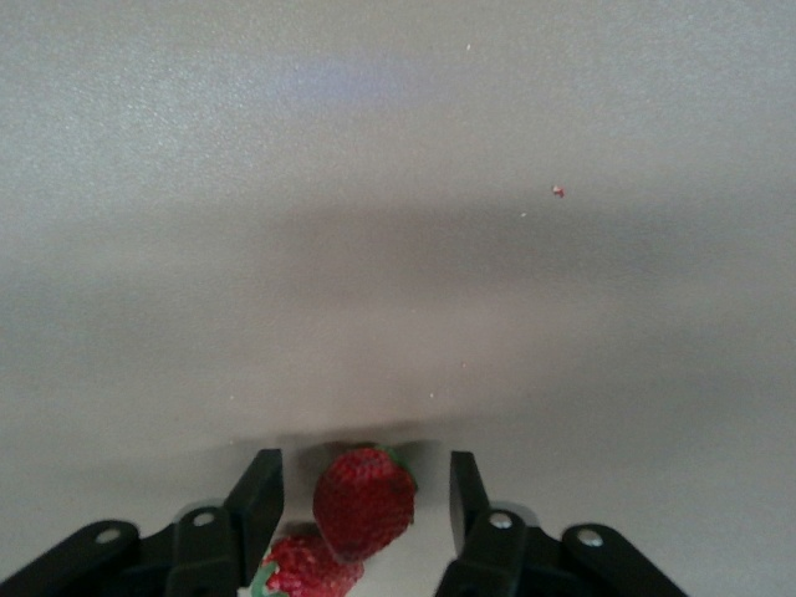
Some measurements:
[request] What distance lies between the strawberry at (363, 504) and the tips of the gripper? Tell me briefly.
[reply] The straight-line distance between the gripper tips and the strawberry at (363, 504) is 2.0 cm.
